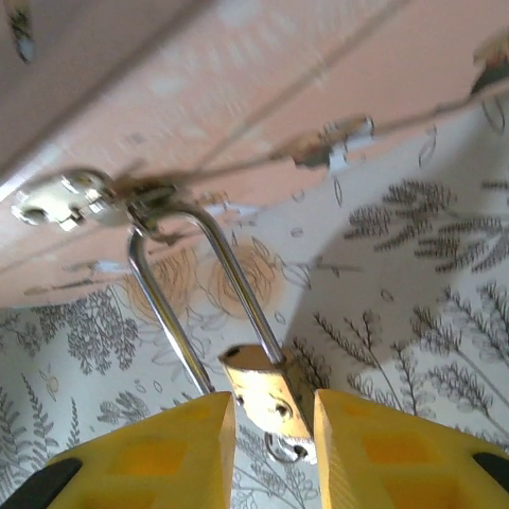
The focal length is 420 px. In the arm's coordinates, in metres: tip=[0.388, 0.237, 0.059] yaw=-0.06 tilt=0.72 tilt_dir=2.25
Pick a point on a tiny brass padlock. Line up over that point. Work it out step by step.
Tiny brass padlock: pixel (271, 398)
Going straight down, the gripper lands at: (343, 374)
Error right in the picture ≈ -0.016 m
Error up in the picture ≈ -0.005 m
Picture right, in the arm's axes = (cos(yaw), sin(yaw)) = (cos(-0.06), sin(-0.06)) = (0.998, -0.060)
Picture up, in the arm's axes = (-sin(yaw), cos(yaw)) = (0.060, 0.998)
Move = error right × picture right + error up × picture up = -0.016 × (0.998, -0.060) + (-0.005) × (0.060, 0.998) = (-0.016, -0.004) m
New position = tip + move = (0.388, 0.237) + (-0.016, -0.004) = (0.372, 0.233) m
Distance to move = √((-0.016)² + (-0.004)²) = 0.016 m
Already lined up (within 0.02 m)? 0.016 < 0.02, so yes
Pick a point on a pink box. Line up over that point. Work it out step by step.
Pink box: pixel (245, 74)
Going straight down, the gripper lands at: (343, 374)
Error right in the picture ≈ 0.013 m (measured in the arm's xy plane; from this camera angle, the point appears left of the landing spot)
Error up in the picture ≈ 0.062 m
Picture right, in the arm's axes = (cos(yaw), sin(yaw)) = (cos(-0.06), sin(-0.06)) = (0.998, -0.060)
Picture up, in the arm's axes = (-sin(yaw), cos(yaw)) = (0.060, 0.998)
Move = error right × picture right + error up × picture up = 0.013 × (0.998, -0.060) + 0.062 × (0.060, 0.998) = (0.017, 0.061) m
New position = tip + move = (0.388, 0.237) + (0.017, 0.061) = (0.405, 0.298) m
Distance to move = √(0.017² + 0.061²) = 0.063 m
Already lined up (within 0.02 m)? 0.063 ≥ 0.02, so no
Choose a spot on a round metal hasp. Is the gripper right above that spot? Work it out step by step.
Round metal hasp: pixel (65, 199)
Going straight down, the gripper lands at: (343, 374)
Error right in the picture ≈ -0.029 m
Error up in the picture ≈ 0.046 m
Picture right, in the arm's axes = (cos(yaw), sin(yaw)) = (cos(-0.06), sin(-0.06)) = (0.998, -0.060)
Picture up, in the arm's axes = (-sin(yaw), cos(yaw)) = (0.060, 0.998)
Move = error right × picture right + error up × picture up = -0.029 × (0.998, -0.060) + 0.046 × (0.060, 0.998) = (-0.026, 0.048) m
New position = tip + move = (0.388, 0.237) + (-0.026, 0.048) = (0.362, 0.285) m
Distance to move = √((-0.026)² + 0.048²) = 0.055 m
Lined up (within 0.02 m)? 0.055 ≥ 0.02, so no
